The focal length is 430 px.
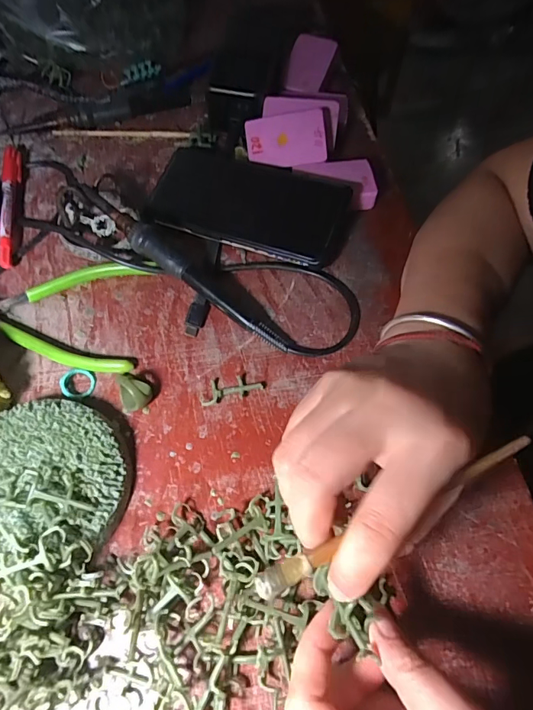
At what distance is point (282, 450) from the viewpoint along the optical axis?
18.8 cm

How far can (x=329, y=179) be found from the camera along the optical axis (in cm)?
37.0

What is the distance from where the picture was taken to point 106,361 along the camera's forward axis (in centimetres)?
30.2

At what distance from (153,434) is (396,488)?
17.5cm

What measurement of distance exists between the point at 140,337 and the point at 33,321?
0.086 metres

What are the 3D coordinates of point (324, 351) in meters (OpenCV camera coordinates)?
(0.043, -0.003, 0.315)

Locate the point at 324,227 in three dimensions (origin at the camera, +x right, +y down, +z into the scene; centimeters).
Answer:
(5.1, -11.0, 37.3)

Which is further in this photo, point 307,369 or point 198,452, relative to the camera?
point 307,369

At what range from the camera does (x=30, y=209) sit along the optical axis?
386 mm

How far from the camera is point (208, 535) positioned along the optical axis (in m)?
0.254

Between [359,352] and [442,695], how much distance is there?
0.656 ft

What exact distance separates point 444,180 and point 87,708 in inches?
69.94

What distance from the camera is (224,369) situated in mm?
310

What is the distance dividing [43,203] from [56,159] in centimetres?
6.2

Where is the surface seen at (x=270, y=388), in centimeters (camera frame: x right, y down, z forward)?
(0.3, 2.3, 30.2)

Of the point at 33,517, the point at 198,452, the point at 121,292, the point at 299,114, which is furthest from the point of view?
the point at 299,114

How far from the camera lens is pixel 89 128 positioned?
42.6 cm

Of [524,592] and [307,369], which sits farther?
[307,369]

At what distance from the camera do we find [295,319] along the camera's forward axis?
32.9cm

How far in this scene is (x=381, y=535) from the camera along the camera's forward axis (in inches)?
6.29

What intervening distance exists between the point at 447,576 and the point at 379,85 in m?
1.177

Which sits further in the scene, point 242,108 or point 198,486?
point 242,108

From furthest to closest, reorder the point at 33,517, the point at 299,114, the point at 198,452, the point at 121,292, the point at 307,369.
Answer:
the point at 299,114 > the point at 121,292 > the point at 307,369 > the point at 198,452 > the point at 33,517
